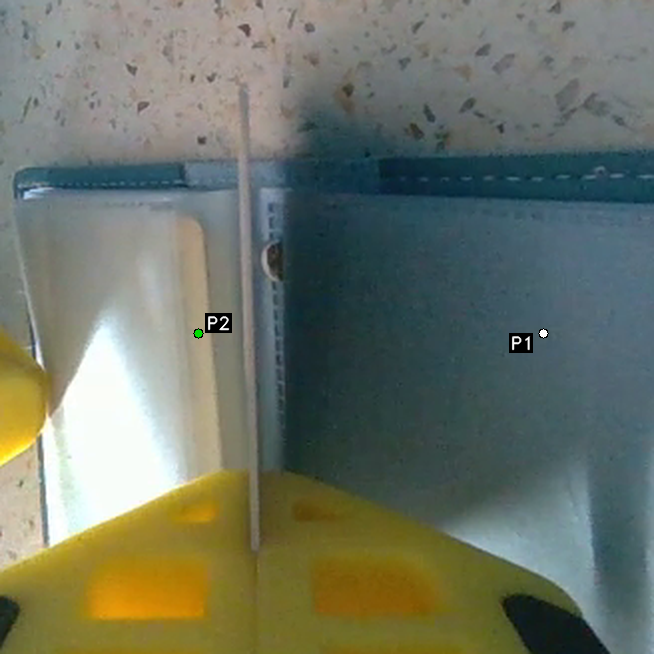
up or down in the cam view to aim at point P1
Up
